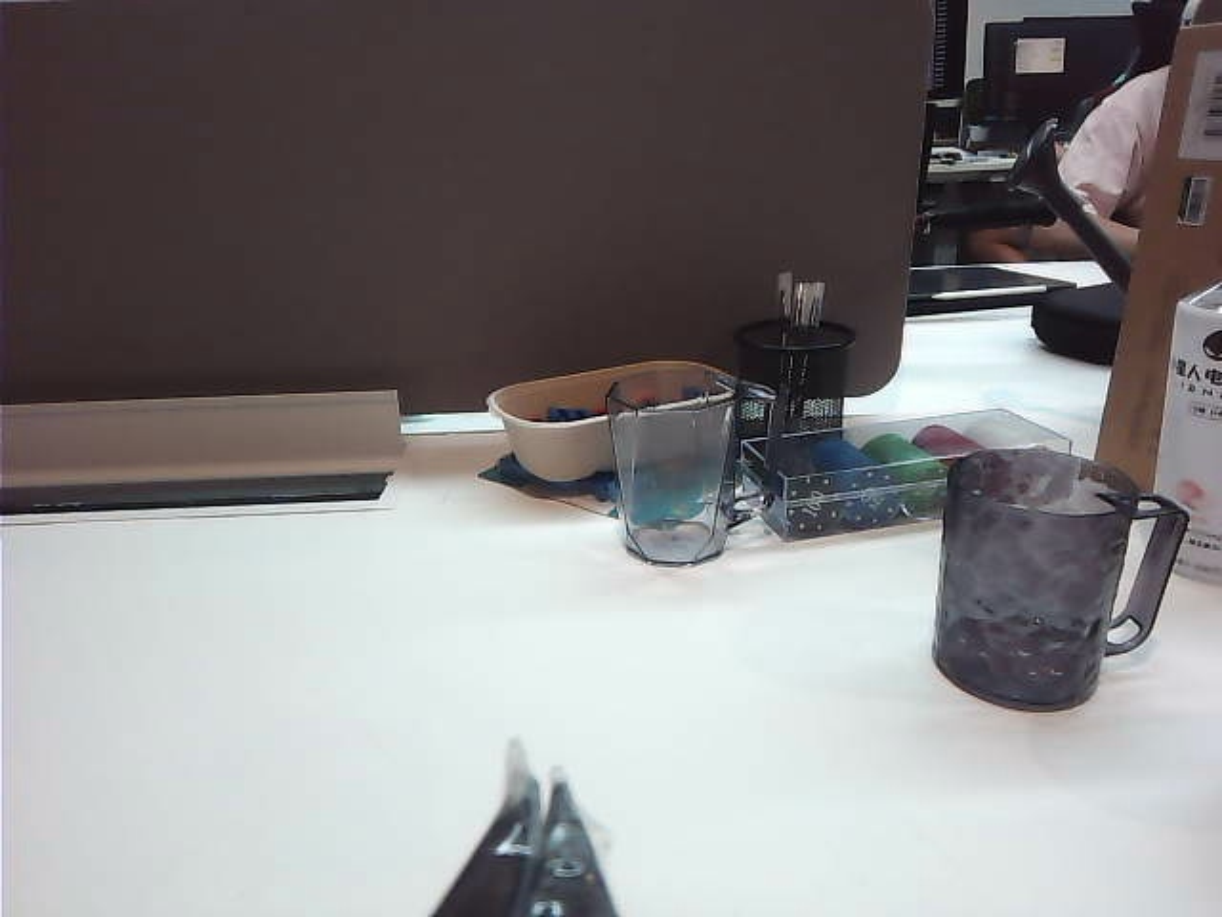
**Question:** what is distance of the bowl to the camera
I need it in m. A rough figure will do. Leave out the unit.
**Answer:** 0.58

**Question:** The dark mug less wide than 0.19m?
**Answer:** yes

**Question:** Estimate, in the real 3D scene, the distance from the dark mug at (1030, 575) to the bowl at (575, 423). I need it in m. A rough figure will do. Leave out the unit.
**Answer:** 0.30

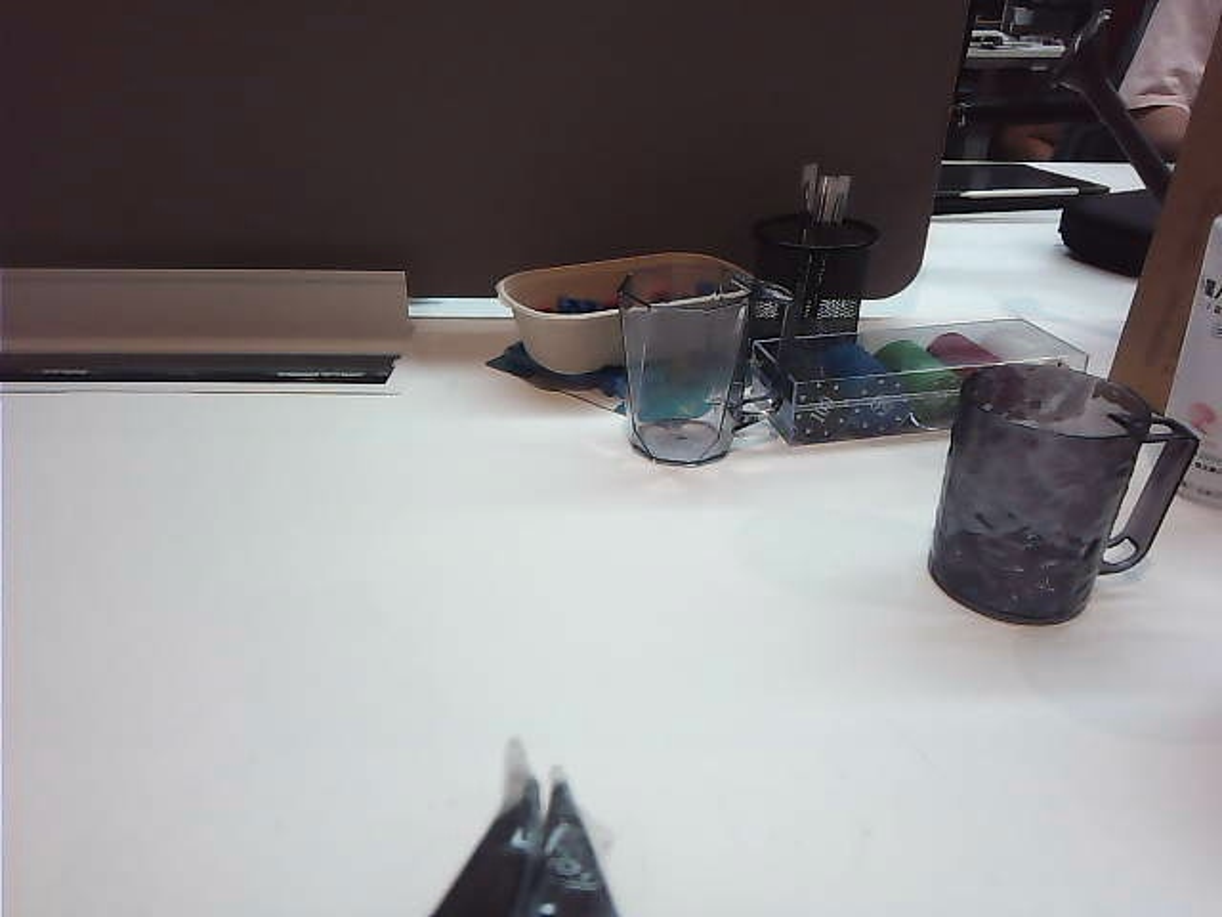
**Question:** what is distance of the dark mug to the camera
I need it in m. A rough figure will do. Leave out the unit.
**Answer:** 0.37

**Question:** Estimate, in the real 3D scene, the distance from the dark mug at (1041, 495) to the pen holder at (818, 258). I need it in m. A rough figure will do. Leave out the unit.
**Answer:** 0.30

